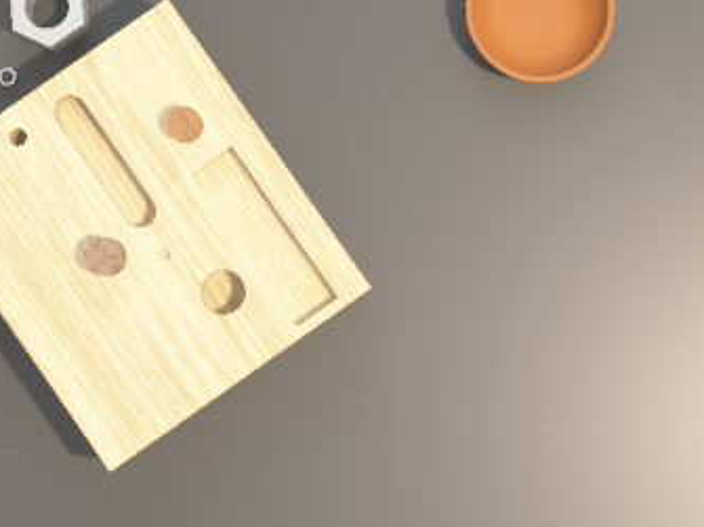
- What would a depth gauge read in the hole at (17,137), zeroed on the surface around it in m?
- Approximately 0.018 meters
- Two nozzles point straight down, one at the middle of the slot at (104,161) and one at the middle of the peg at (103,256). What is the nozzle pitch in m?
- Approximately 0.050 meters
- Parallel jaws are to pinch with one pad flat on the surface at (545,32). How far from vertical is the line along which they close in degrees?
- Approximately 0 deg
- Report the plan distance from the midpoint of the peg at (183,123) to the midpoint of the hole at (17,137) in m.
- Approximately 0.087 meters
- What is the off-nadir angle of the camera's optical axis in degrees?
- Approximately 2 deg
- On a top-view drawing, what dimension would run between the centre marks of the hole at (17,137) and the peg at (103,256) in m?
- Approximately 0.078 meters
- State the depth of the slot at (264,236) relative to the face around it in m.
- Approximately 0.010 meters
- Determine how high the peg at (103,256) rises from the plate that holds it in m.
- Approximately 0.013 meters
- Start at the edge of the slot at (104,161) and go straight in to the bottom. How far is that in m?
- Approximately 0.014 meters
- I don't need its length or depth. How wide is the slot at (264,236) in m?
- Approximately 0.026 meters
